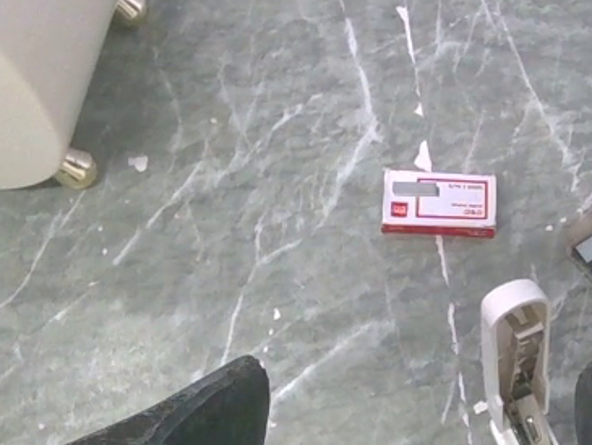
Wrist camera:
viewer distance to the stapler at (539, 442) (centimeters): 32.8
the spot at pixel (506, 220) camera range (centimeters): 42.3
sensor-to-spot at pixel (506, 377) distance (centimeters): 31.5
the spot at pixel (94, 129) range from camera (centimeters): 48.9
far object the spot at pixel (64, 39) vs the spot at pixel (338, 246): spot at pixel (338, 246)
the spot at pixel (130, 117) distance from lens (centimeters): 49.1
depth to the spot at pixel (292, 406) (centimeters): 39.0
